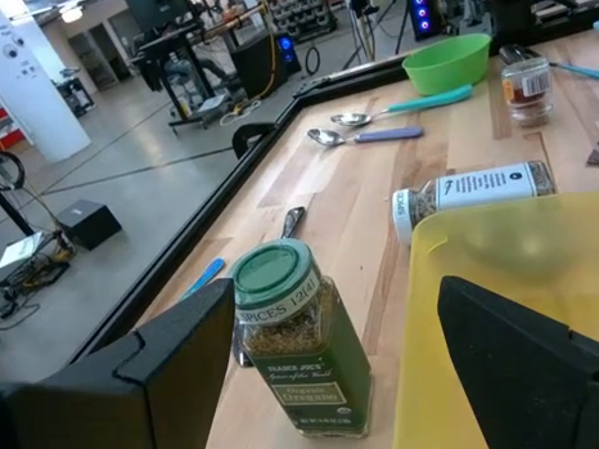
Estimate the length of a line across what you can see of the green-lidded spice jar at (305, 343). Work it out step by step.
True span ~ 5.3 cm
Opposite edges: (256, 365), (351, 323)
Apparent span = sqrt((351 - 256)**2 + (365 - 323)**2) = 104 px
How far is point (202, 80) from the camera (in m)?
4.728
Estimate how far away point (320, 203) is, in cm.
45.0
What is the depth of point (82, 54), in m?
5.504
